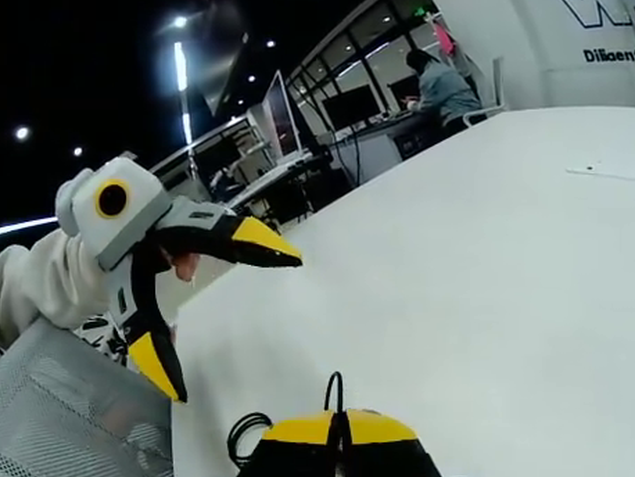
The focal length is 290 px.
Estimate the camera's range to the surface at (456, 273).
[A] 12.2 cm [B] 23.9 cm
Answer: B
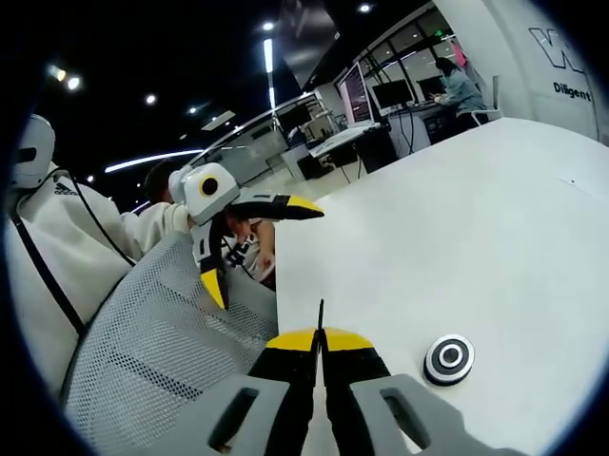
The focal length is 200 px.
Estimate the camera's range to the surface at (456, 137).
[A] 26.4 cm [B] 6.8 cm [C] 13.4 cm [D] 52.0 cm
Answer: D
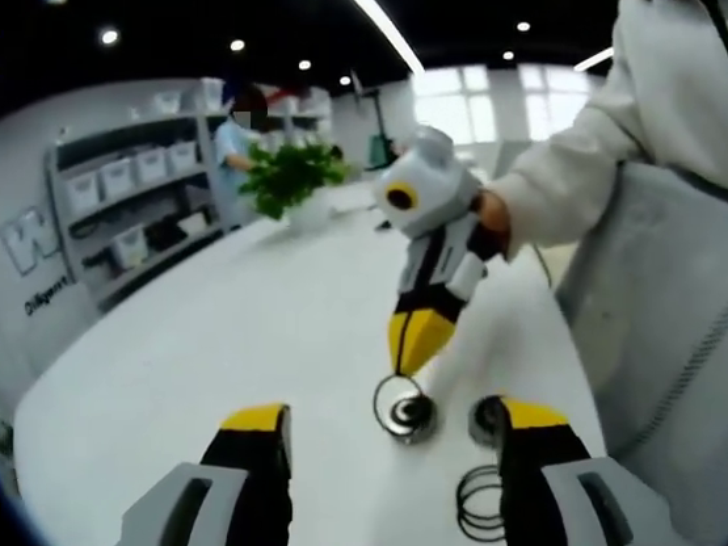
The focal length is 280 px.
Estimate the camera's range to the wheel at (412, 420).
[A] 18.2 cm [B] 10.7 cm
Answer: A
